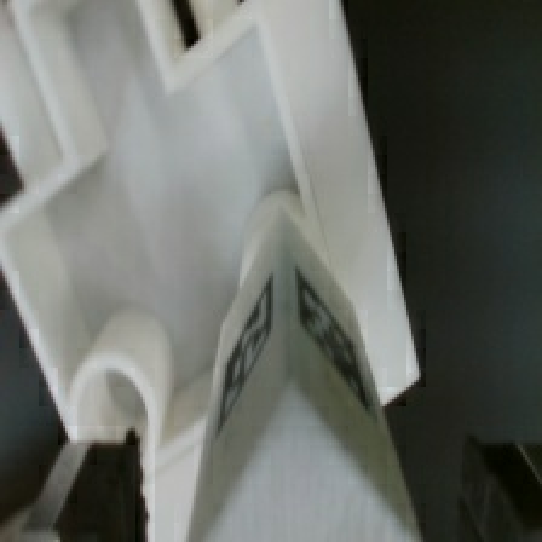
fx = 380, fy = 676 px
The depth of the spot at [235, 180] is 15 cm.
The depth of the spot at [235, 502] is 6 cm.
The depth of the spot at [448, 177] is 16 cm.
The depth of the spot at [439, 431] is 18 cm.
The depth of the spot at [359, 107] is 12 cm.
